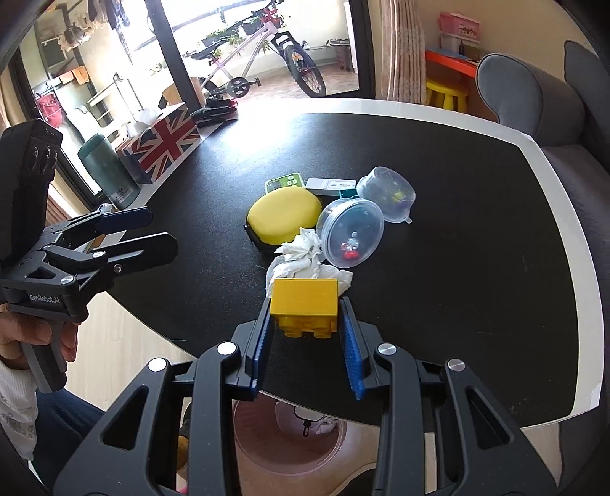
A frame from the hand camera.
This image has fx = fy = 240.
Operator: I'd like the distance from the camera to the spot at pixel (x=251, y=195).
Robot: 28.8cm.
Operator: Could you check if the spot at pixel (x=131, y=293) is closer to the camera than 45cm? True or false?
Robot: True.
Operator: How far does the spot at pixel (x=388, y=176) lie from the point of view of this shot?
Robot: 21.0cm.
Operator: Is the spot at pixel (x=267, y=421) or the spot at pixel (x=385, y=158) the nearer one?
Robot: The spot at pixel (x=385, y=158).
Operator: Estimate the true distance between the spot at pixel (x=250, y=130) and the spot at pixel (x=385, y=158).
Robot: 27.2cm.
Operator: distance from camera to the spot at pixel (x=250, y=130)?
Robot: 41.2cm.
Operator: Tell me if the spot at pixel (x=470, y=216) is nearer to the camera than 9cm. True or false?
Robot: False.
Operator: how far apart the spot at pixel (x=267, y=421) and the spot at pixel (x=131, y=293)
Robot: 44.0cm.
